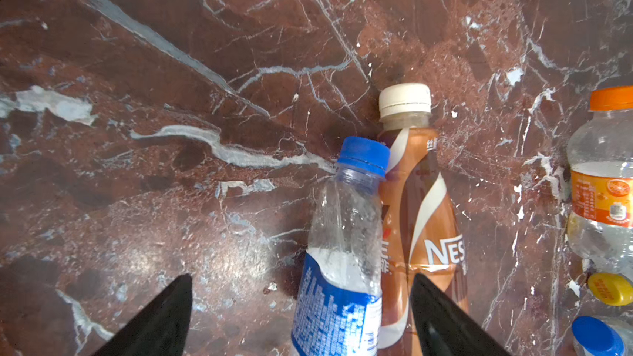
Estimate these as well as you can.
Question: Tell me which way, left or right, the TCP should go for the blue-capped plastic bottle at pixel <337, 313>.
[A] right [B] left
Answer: A

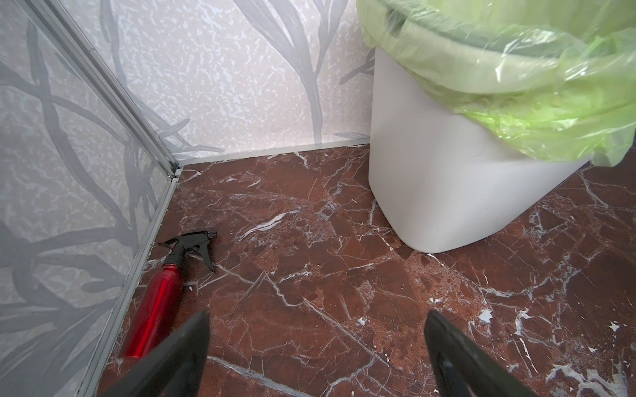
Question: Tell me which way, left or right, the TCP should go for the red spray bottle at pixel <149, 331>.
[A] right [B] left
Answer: B

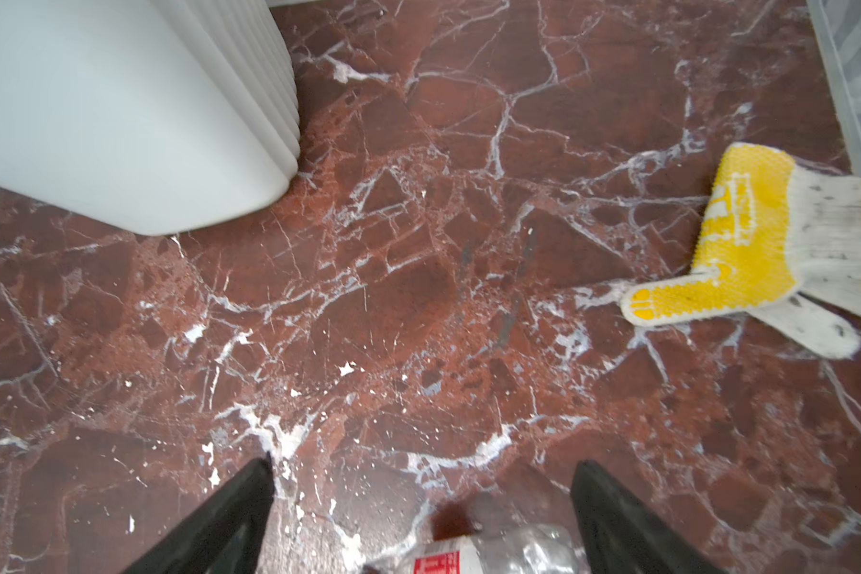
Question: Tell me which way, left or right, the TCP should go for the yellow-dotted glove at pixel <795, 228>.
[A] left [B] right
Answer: B

